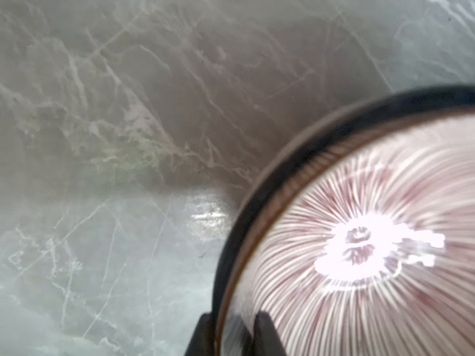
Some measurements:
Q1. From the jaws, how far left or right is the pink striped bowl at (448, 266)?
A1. right by 0.083 m

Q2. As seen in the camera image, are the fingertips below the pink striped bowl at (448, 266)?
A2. yes

